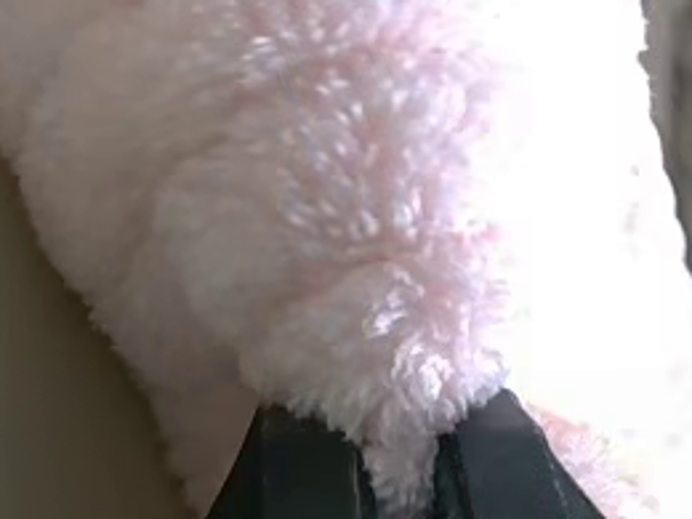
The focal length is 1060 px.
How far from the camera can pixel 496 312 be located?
76 millimetres

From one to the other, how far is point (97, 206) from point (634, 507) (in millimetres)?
55

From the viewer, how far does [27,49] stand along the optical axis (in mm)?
82

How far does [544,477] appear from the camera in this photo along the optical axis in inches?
2.86

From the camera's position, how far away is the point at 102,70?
0.258ft

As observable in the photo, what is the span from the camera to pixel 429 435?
7.4 centimetres

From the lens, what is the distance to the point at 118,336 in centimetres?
9.3

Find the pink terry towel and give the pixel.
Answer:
(304,91)

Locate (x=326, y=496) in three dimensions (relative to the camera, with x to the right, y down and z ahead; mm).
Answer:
(-1, 16, 70)

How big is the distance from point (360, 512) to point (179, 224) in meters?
0.025

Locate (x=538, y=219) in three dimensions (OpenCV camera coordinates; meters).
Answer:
(0.015, -0.003, 0.081)

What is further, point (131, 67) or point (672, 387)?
point (672, 387)

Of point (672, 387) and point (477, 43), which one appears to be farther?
point (672, 387)

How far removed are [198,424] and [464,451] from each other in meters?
0.027

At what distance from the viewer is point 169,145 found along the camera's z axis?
76 millimetres

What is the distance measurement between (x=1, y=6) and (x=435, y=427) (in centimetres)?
4.8

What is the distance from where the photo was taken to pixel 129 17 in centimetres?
7.9
